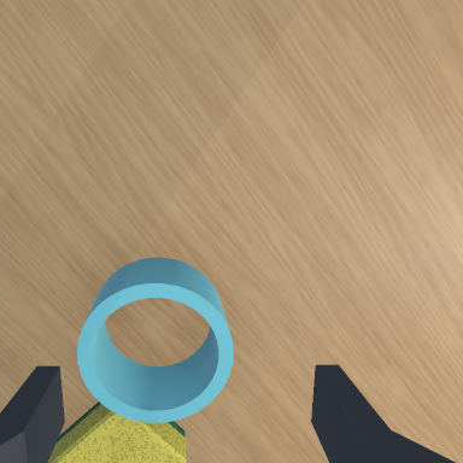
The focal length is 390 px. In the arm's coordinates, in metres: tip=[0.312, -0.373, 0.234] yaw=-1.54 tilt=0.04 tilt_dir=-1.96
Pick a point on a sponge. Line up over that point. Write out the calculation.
Sponge: pixel (118, 440)
Spot straight below the gripper: (178, 252)
Gap right in the image ≈ -0.043 m
Gap up in the image ≈ -0.125 m
Image right, in the arm's axes = (cos(yaw), sin(yaw)) = (cos(-1.54), sin(-1.54)) = (0.031, -1.000)
Image up, in the arm's axes = (-sin(yaw), cos(yaw)) = (1.000, 0.031)
Move = gap right × image right + gap up × image up = -0.043 × (0.031, -1.000) + (-0.125) × (1.000, 0.031) = (-0.126, 0.039) m
Target = tip + move = (0.312, -0.373) + (-0.126, 0.039) = (0.186, -0.334) m
Distance to move = √((-0.126)² + 0.039²) = 0.132 m
Lined up to begin with (within 0.02 m)? 0.132 ≥ 0.02, so no
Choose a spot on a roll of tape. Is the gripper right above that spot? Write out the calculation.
Roll of tape: pixel (150, 382)
Spot straight below the gripper: (178, 252)
Gap right in the image ≈ -0.021 m
Gap up in the image ≈ -0.087 m
Image right, in the arm's axes = (cos(yaw), sin(yaw)) = (cos(-1.54), sin(-1.54)) = (0.031, -1.000)
Image up, in the arm's axes = (-sin(yaw), cos(yaw)) = (1.000, 0.031)
Move = gap right × image right + gap up × image up = -0.021 × (0.031, -1.000) + (-0.087) × (1.000, 0.031) = (-0.088, 0.018) m
Target = tip + move = (0.312, -0.373) + (-0.088, 0.018) = (0.224, -0.355) m
Distance to move = √((-0.088)² + 0.018²) = 0.090 m
Lined up (within 0.02 m)? 0.090 ≥ 0.02, so no
